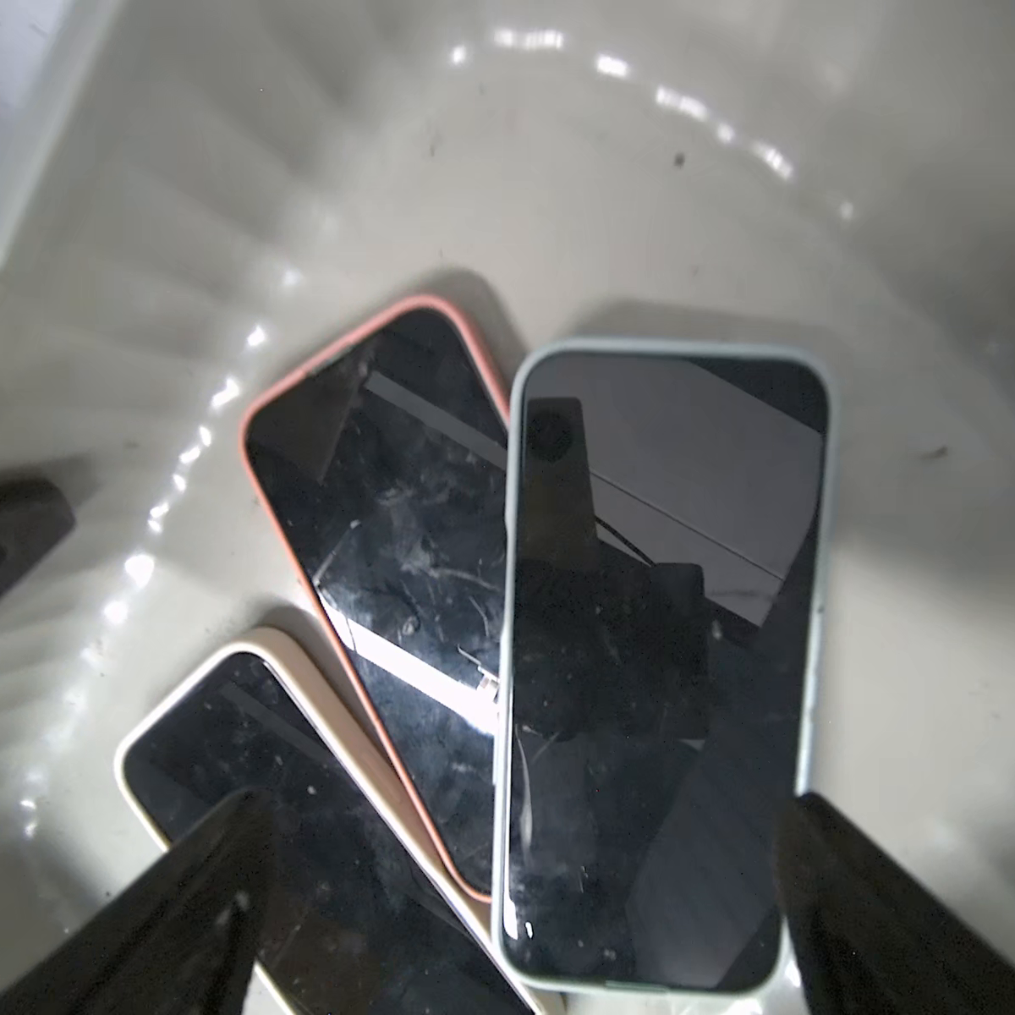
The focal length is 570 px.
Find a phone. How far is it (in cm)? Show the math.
Pixel: (671, 441)
Endpoints: (502, 660), (814, 674)
Size in the image = √((814 - 502)² + (674 - 660)²) = 312 px
True size ≈ 7.3 cm
Distance from the camera = focal length × true size / size in the image = 570 × 7.3 / 312 = 13.3 cm
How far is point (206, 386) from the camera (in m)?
0.160
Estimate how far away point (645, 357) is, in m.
0.127
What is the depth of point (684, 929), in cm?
14.1
